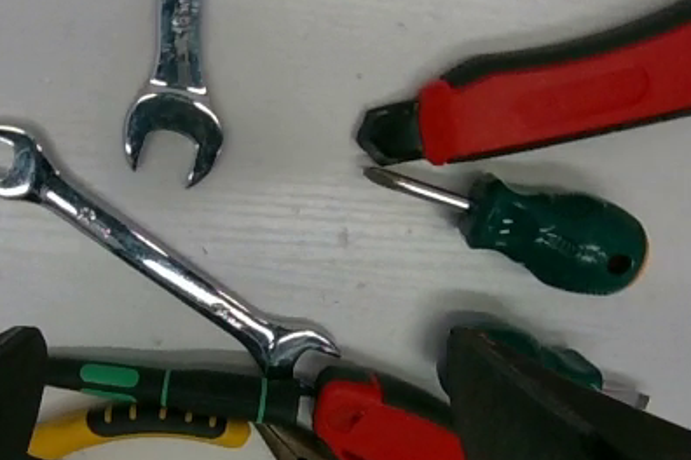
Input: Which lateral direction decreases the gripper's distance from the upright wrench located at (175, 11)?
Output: left
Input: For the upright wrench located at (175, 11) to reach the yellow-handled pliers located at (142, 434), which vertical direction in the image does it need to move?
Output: down
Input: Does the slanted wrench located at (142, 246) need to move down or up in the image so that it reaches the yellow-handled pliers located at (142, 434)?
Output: down
